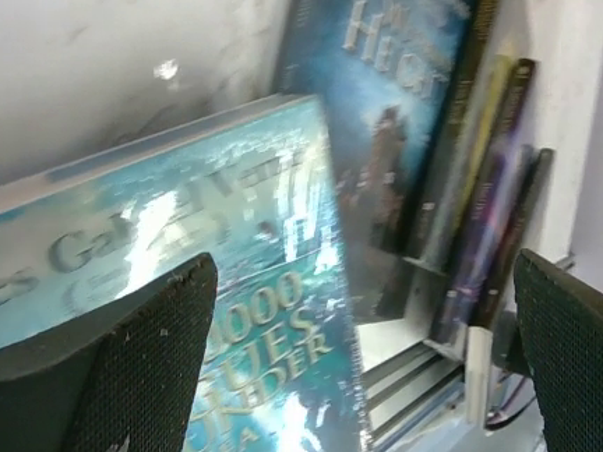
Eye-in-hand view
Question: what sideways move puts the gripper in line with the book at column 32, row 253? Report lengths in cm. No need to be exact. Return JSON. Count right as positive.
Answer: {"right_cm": -9}

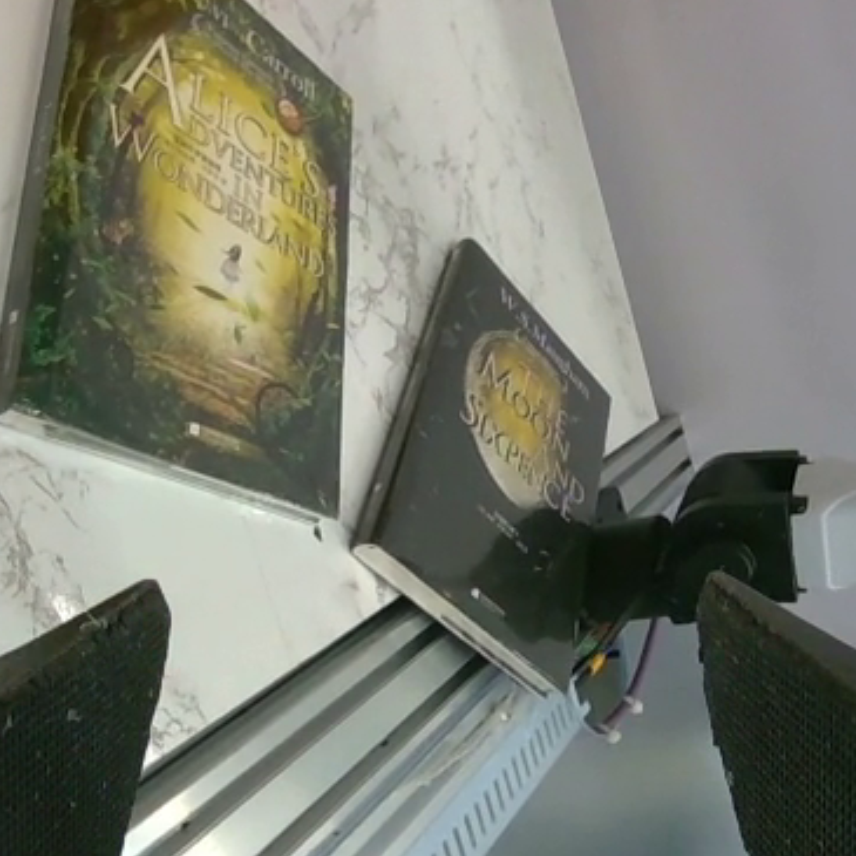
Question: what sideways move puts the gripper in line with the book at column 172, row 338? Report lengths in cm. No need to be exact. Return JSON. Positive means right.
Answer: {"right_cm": -9}

